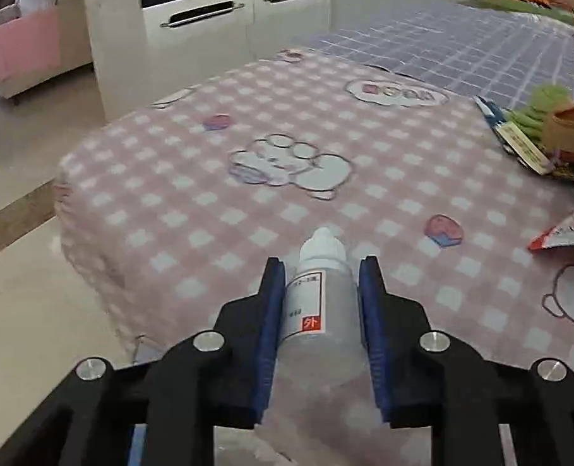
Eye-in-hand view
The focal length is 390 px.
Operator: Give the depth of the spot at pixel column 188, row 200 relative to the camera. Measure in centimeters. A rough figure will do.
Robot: 23
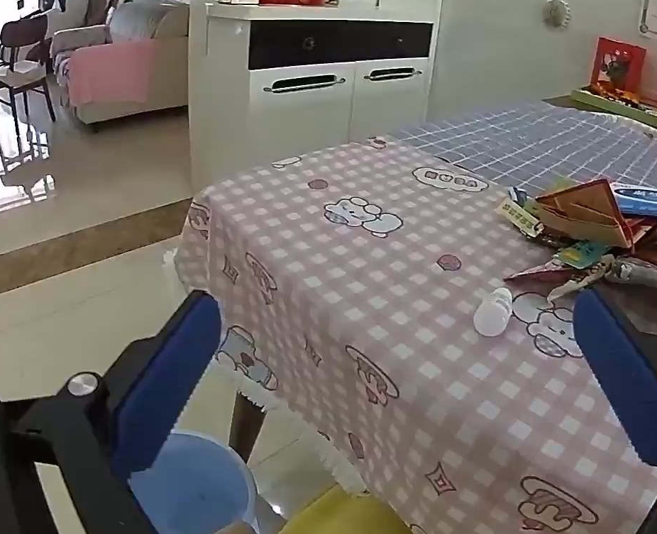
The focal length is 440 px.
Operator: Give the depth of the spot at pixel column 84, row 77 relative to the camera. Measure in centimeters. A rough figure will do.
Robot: 225
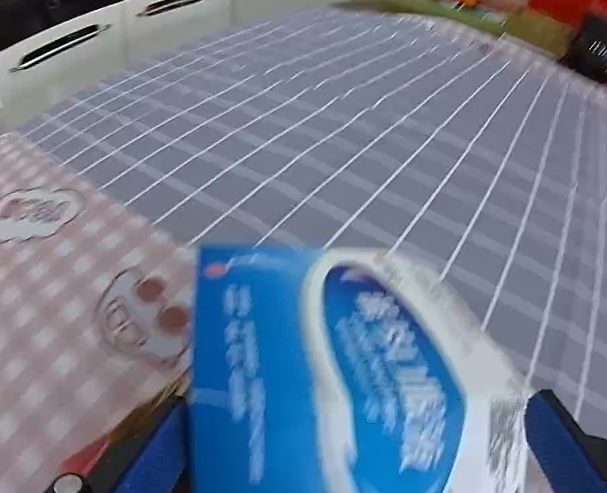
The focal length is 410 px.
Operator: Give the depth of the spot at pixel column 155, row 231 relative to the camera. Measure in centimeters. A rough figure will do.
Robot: 24
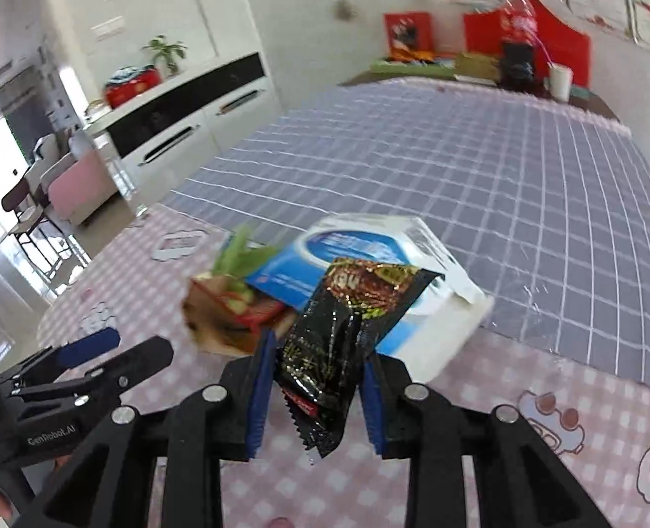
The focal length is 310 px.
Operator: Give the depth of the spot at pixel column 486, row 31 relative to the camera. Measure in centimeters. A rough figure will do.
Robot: 61
